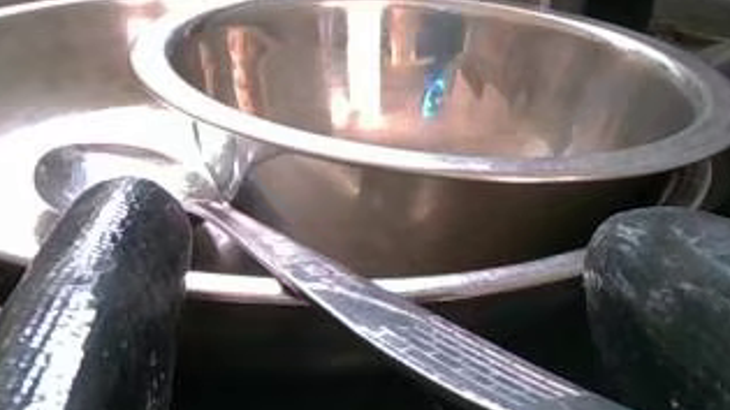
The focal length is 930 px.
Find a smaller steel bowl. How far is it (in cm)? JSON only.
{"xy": [455, 135], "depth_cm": 22.7}
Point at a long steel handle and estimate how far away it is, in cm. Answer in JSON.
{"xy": [527, 397], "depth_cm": 8.3}
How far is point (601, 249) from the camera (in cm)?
8.9
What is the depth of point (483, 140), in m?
0.224
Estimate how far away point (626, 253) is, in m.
0.085
